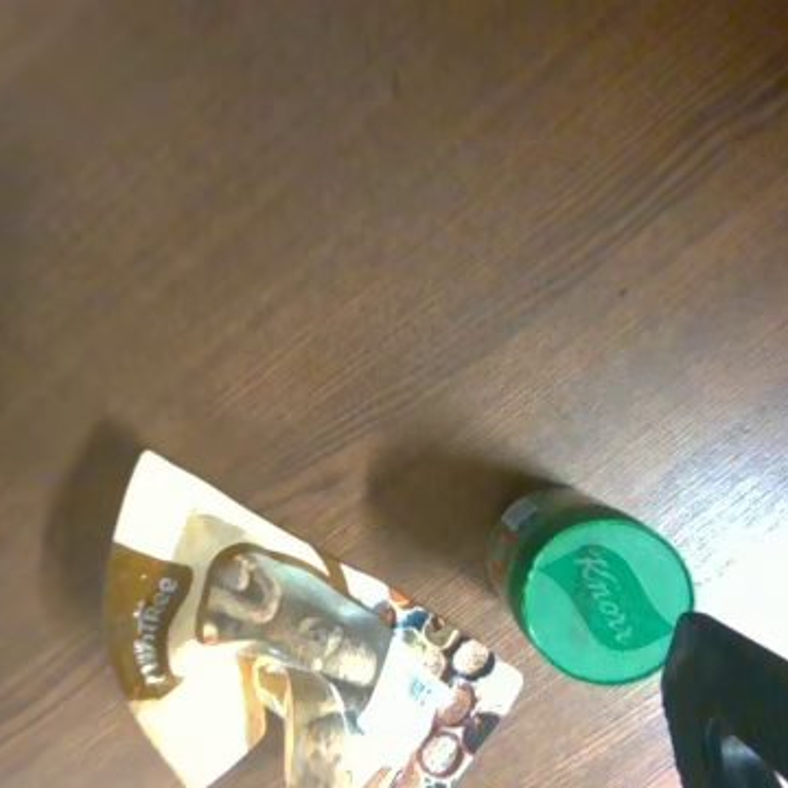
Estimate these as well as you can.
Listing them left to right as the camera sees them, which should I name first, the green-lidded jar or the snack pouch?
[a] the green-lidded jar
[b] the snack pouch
b
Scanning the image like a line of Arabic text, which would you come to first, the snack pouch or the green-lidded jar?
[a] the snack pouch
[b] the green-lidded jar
b
